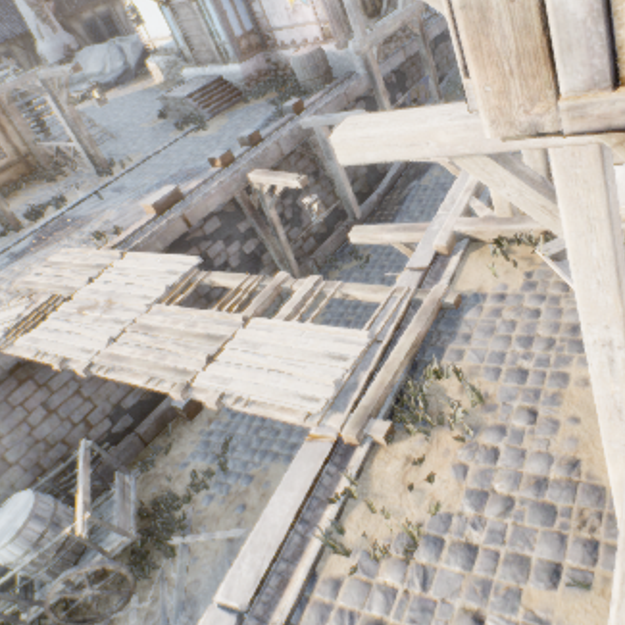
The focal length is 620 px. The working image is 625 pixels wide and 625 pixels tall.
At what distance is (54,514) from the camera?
10.4 m

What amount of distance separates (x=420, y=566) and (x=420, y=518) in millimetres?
439

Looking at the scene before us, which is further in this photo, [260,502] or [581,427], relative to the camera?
[260,502]

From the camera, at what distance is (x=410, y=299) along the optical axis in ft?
25.9

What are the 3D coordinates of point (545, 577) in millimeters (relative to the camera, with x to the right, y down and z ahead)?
(1846, 2059, 4895)

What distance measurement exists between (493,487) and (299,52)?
47.5ft

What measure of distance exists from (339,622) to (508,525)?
1.58 metres

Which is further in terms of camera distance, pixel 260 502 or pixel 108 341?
pixel 260 502

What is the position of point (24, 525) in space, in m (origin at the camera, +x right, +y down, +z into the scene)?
(-4.01, 2.96, 10.02)

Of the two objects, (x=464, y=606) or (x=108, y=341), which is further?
(x=108, y=341)

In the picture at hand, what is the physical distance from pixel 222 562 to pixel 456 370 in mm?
5786

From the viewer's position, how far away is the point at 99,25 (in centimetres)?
3081

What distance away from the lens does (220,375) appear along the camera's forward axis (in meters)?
8.05

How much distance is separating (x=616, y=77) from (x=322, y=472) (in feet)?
17.6

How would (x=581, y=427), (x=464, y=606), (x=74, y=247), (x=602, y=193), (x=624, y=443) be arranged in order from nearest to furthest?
(x=602, y=193) < (x=624, y=443) < (x=464, y=606) < (x=581, y=427) < (x=74, y=247)

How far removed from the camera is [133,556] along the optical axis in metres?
10.9

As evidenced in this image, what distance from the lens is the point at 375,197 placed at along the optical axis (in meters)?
17.2

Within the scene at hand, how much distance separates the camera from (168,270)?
10940 millimetres

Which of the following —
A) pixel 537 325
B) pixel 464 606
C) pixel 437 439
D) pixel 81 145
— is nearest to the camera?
pixel 464 606

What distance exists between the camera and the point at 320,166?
16.1 m

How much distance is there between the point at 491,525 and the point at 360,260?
34.3 feet

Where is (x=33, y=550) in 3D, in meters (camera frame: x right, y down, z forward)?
(-3.89, 3.34, 10.11)

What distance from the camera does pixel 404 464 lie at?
625 cm
